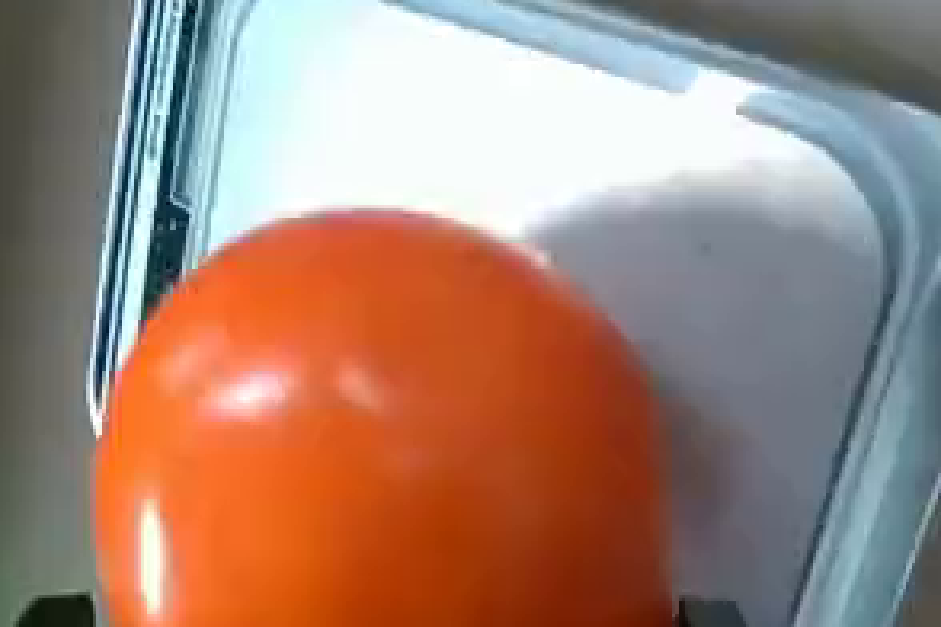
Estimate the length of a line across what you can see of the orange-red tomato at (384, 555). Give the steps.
True span ~ 6.2 cm
Edges: (104, 576), (663, 536)
Span in the image = sqrt((663 - 104)**2 + (576 - 536)**2) = 560 px
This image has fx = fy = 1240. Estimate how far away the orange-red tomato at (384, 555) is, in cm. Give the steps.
Depth = focal length * true span / span in the image = 1240 * 6.2 / 560 = 13.7 cm
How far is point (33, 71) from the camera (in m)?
0.360
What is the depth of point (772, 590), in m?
0.181
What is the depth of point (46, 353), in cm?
37.0
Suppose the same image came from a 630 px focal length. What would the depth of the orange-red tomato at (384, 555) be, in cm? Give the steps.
Depth = focal length * true span / span in the image = 630 * 6.2 / 560 = 7.0 cm
